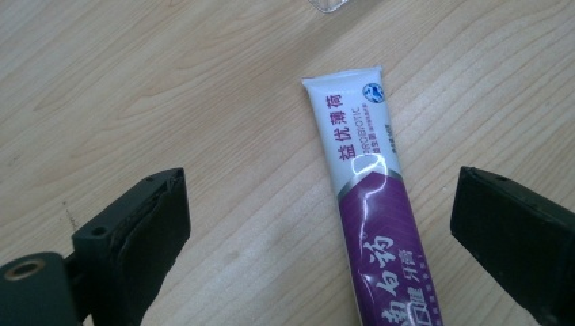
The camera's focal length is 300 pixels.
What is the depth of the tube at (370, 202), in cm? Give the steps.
Physical size: about 3.2 cm
Endpoints: (339, 210), (406, 194)
Size in the image = sqrt((406 - 339)^2 + (210 - 194)^2) = 69 px
Distance = focal length * physical size / size in the image = 300 * 3.2 / 69 = 13.9 cm
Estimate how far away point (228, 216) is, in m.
0.167
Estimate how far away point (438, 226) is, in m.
0.146
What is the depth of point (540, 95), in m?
0.153
